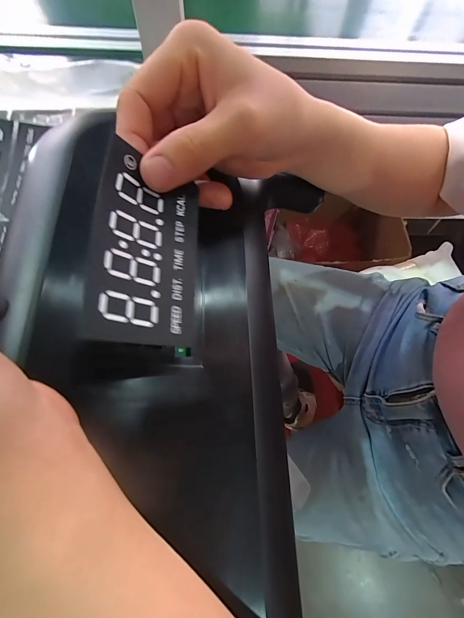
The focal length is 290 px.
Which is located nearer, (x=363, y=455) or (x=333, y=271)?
(x=363, y=455)

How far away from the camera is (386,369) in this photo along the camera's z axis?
36.8 centimetres

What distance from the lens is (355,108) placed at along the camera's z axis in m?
0.375

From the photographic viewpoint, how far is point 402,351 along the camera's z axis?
0.344 metres

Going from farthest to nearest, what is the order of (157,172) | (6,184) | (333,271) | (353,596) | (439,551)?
(353,596)
(333,271)
(439,551)
(6,184)
(157,172)

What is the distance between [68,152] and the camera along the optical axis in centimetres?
18.0

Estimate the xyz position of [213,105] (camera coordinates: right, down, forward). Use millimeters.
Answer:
(-10, -106, 153)

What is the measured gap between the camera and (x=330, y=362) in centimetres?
44.0

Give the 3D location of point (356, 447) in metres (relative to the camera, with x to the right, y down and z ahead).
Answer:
(0.166, 0.185, 0.387)

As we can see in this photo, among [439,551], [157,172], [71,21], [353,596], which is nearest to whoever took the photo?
[157,172]

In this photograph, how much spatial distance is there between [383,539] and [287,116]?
1.578ft

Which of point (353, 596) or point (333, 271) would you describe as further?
point (353, 596)

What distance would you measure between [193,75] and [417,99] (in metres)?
0.375

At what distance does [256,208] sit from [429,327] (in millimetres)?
239

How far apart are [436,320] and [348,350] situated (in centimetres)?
12.3

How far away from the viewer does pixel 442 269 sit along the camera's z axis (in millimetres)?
553

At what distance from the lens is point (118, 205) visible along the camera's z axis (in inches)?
5.33

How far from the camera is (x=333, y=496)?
39.8 cm

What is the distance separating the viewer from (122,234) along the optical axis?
0.133 meters

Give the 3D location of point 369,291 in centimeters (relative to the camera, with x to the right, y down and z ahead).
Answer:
(20.3, -2.5, 42.9)

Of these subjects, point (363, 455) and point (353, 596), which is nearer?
point (363, 455)

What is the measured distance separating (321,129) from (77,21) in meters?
1.544

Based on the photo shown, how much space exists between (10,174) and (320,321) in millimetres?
386
